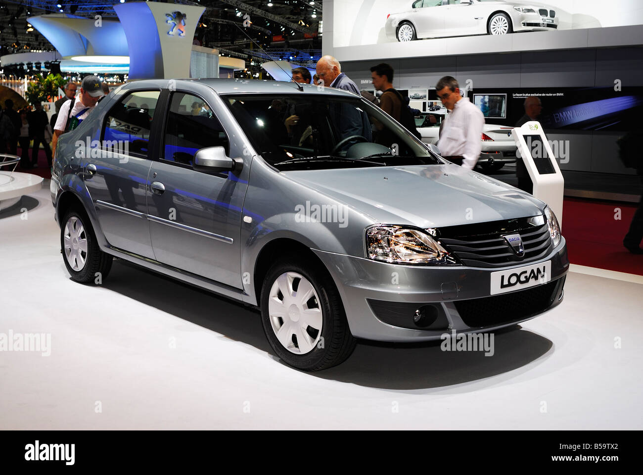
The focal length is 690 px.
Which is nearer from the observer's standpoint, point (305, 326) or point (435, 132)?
point (305, 326)

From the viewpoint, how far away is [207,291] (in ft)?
16.0

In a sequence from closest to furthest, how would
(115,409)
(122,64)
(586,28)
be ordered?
(115,409) → (586,28) → (122,64)

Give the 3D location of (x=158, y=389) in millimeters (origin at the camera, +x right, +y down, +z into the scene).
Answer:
(-878, 817, 3695)

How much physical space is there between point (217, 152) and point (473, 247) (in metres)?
1.59

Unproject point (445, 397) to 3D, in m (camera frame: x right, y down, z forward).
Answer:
(0.65, 0.85, 3.62)

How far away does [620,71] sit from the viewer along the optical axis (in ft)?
48.0

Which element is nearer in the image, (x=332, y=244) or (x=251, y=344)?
(x=332, y=244)

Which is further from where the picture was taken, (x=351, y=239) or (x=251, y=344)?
(x=251, y=344)

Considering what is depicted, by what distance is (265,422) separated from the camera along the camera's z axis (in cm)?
329

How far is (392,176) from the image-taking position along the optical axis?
416 cm

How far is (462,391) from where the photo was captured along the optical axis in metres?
3.70

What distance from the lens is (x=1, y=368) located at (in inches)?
157

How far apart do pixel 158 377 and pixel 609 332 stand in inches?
119

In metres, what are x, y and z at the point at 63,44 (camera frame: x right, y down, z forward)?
(-13.62, -10.17, 36.22)

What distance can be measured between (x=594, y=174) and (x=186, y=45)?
11.1 m

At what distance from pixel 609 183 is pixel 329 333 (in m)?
11.4

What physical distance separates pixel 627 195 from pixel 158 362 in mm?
9886

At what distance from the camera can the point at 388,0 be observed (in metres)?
16.6

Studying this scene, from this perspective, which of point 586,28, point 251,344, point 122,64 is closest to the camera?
point 251,344

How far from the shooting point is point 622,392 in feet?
12.1

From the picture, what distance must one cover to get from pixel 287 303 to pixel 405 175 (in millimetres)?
1091

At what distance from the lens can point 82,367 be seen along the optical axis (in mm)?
4016
